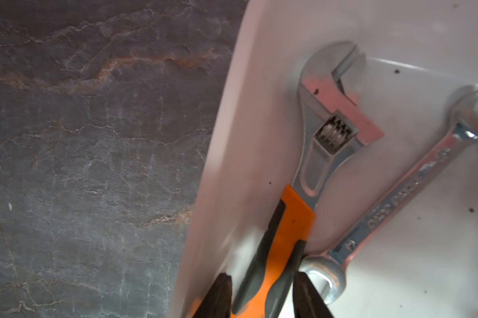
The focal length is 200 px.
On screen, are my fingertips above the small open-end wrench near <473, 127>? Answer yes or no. No
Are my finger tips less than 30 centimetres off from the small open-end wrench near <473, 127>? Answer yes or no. Yes
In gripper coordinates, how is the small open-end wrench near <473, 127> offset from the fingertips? Right 11.6 centimetres, then up 6.1 centimetres, then forward 4.5 centimetres
